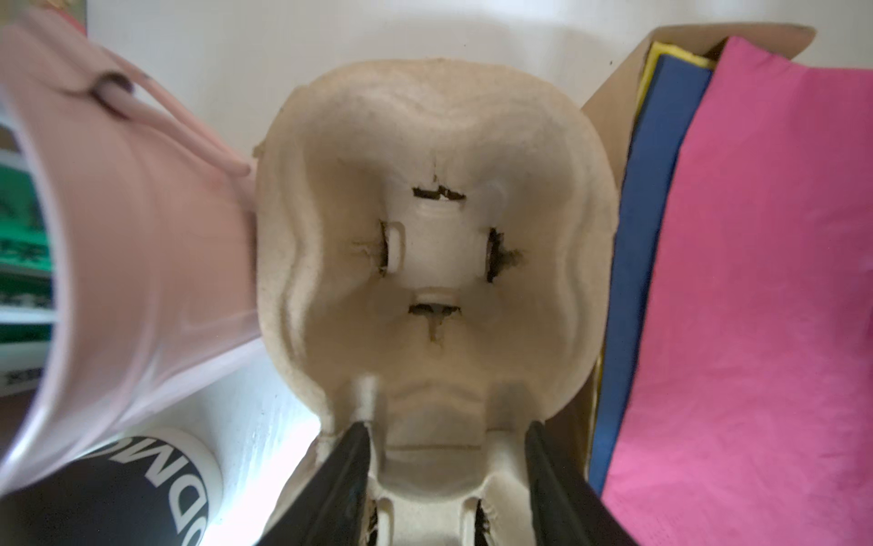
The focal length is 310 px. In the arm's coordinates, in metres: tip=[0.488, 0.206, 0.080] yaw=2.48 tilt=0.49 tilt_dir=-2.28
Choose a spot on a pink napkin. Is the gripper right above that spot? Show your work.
Pink napkin: at (744, 456)
Spot straight below the gripper: (438, 376)
Offset right in the picture: about 0.106 m
Offset up in the picture: about -0.009 m
Picture right, in the arm's axes = (cos(yaw), sin(yaw)) = (cos(2.48), sin(2.48)) = (-0.789, 0.614)
Picture up, in the arm's axes = (-sin(yaw), cos(yaw)) = (-0.614, -0.789)
Move = offset right * picture right + offset up * picture up = 0.106 * (-0.789, 0.614) + (-0.009) * (-0.614, -0.789) = (-0.078, 0.072) m
Goal = tip + move = (0.488, 0.206) + (-0.078, 0.072) = (0.410, 0.278) m
Length of the move = sqrt((-0.078)^2 + 0.072^2) = 0.106 m
Lined up (within 0.02 m)? 0.106 >= 0.02, so no
